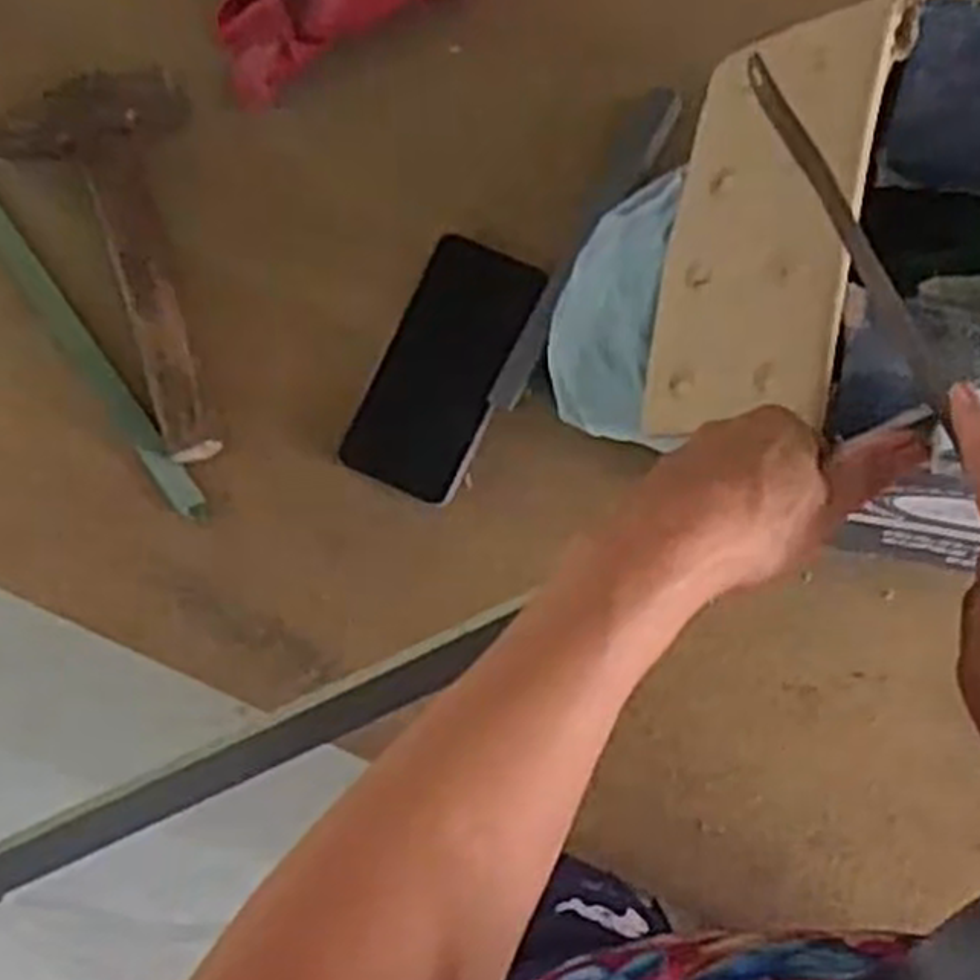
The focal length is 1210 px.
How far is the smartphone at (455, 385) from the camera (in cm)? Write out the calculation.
Edge pixels: (496, 251), (388, 488)
Physical size across the line of sight ≈ 15.8 cm
Apparent size = √((496 − 388)² + (488 − 251)²) = 260 px
Depth = focal length × physical size / apparent size = 1210 × 15.8 / 260 = 73.5 cm
